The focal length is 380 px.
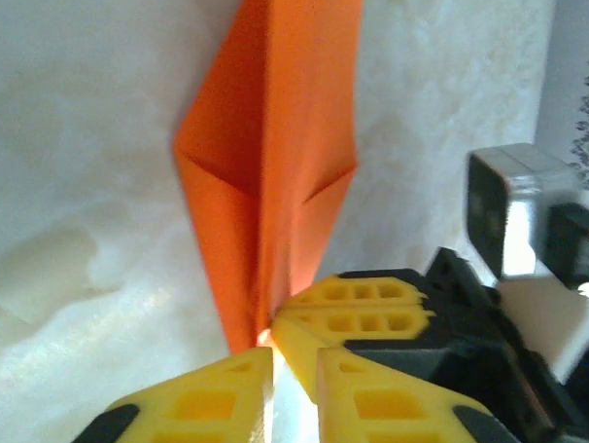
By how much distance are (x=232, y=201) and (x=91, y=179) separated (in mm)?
50

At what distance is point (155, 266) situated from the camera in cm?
13.0

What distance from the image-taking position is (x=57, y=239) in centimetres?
10.6

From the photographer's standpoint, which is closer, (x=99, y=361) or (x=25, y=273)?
(x=25, y=273)

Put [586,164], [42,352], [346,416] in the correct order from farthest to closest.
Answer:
[586,164] → [42,352] → [346,416]

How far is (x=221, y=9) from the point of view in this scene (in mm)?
130

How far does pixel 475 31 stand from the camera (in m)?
0.301

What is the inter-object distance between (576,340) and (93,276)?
0.538ft

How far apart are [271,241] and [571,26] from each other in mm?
583

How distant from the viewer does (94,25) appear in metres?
0.103

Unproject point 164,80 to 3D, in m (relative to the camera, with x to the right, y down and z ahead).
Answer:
(-0.041, -0.044, 0.120)

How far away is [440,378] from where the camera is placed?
5.67 inches

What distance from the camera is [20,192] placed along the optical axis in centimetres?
9.7

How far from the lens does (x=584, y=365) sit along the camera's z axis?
0.515 feet

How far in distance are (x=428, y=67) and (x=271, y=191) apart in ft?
0.542

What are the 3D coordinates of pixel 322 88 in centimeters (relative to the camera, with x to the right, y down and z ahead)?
(1.2, -6.0, 17.3)

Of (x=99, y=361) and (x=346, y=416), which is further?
(x=99, y=361)

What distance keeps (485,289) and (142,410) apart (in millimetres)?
161

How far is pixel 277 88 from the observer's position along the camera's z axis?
146 mm

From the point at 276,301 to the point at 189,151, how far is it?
0.074 metres

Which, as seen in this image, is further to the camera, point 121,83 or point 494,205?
point 494,205

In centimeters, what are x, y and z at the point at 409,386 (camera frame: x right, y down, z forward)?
(2.1, 3.1, 7.0)

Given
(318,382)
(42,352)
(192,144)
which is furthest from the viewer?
(192,144)
